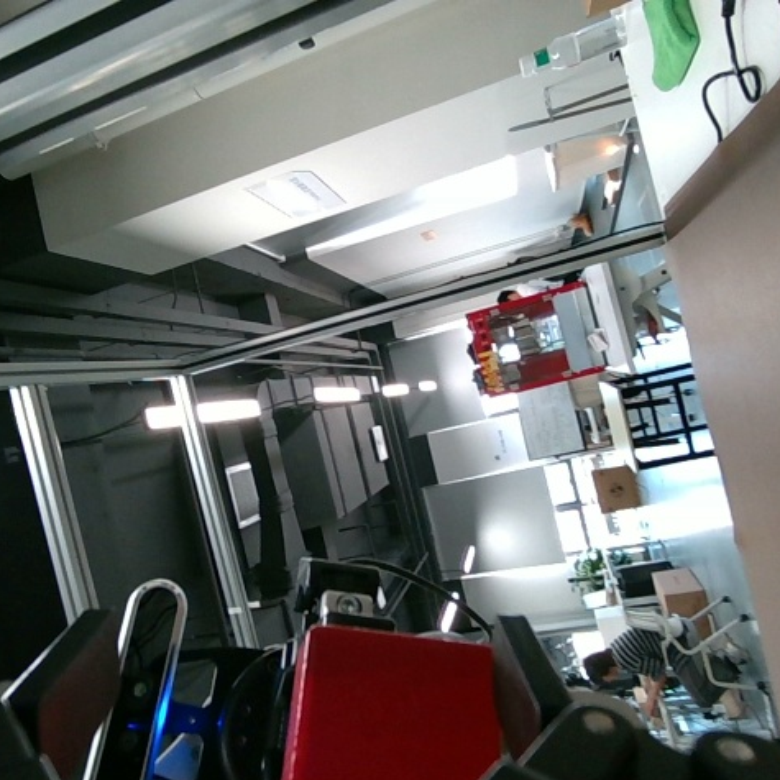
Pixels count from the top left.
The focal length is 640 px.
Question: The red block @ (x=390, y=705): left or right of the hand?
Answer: right

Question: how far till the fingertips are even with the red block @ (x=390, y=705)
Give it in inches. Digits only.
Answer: 1.4

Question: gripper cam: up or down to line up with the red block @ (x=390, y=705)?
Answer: down

